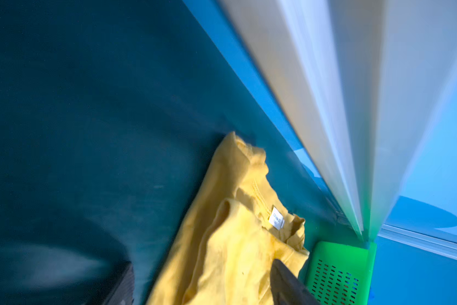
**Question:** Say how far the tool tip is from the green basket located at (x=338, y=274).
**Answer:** Something like 41.4 cm.

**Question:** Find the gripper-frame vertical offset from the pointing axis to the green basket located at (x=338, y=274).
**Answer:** Shift 27.6 cm down.

